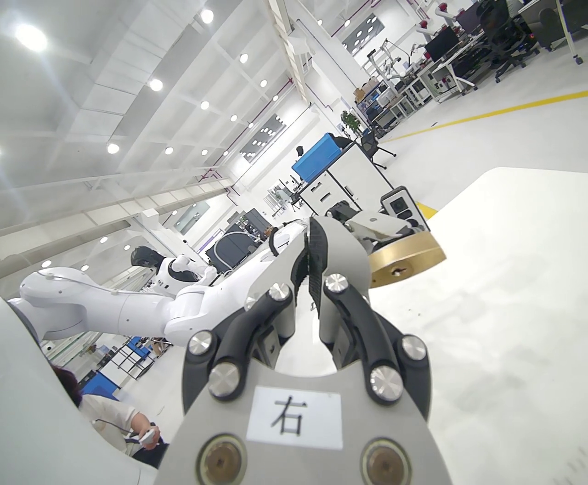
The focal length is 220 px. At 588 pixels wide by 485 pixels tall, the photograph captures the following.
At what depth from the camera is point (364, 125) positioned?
5781mm

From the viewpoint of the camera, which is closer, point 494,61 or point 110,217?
point 494,61

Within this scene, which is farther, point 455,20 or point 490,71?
point 455,20

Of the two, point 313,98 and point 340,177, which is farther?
point 313,98

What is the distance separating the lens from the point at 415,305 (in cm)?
38.2

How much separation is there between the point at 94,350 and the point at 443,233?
6.661 meters

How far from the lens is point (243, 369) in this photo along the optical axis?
62 millimetres

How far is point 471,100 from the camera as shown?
10.822 feet

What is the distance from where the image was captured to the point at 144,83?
294.8 cm

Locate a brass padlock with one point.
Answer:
(407, 258)

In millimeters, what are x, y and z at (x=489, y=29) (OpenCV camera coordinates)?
(2834, -3005, 2867)

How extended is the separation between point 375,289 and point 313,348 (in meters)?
0.206

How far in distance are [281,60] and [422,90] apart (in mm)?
3666

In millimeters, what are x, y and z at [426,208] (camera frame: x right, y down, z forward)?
(1219, -219, 2049)

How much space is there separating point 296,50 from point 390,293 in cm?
560.5

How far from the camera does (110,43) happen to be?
2218 millimetres

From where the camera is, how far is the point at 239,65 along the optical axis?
421.8 centimetres

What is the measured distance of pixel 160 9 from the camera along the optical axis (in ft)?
7.595
